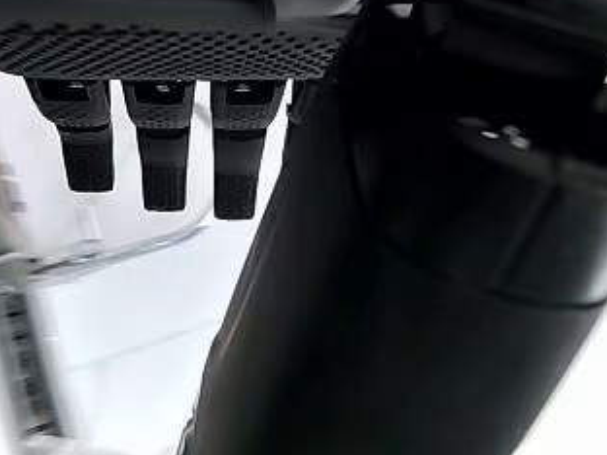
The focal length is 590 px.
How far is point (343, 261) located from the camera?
0.069 m

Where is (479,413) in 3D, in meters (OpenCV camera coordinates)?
(0.021, 0.023, 0.079)

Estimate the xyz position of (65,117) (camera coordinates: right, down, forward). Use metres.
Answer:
(-0.056, -0.026, 0.133)

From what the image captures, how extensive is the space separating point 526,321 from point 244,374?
36 millimetres

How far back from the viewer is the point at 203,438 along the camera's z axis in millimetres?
91

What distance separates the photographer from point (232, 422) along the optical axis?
3.34 inches

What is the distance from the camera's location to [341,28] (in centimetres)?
7.7

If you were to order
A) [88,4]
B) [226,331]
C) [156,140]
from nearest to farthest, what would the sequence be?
1. [88,4]
2. [226,331]
3. [156,140]

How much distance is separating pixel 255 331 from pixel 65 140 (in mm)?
98

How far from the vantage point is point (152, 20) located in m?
0.065

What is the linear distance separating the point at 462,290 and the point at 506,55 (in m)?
0.025

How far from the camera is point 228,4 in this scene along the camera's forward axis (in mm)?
61

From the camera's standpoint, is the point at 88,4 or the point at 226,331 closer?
the point at 88,4

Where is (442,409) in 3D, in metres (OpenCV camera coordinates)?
(0.017, 0.022, 0.078)

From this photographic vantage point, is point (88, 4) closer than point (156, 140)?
Yes

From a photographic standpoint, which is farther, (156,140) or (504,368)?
(156,140)

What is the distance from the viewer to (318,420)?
0.261 feet

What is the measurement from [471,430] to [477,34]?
0.159 feet

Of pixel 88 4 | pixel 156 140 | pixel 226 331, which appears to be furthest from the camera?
pixel 156 140

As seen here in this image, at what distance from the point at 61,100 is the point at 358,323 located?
3.42 inches

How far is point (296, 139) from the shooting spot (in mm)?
74

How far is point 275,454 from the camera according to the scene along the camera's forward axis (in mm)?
83

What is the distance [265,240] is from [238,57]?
0.029 metres
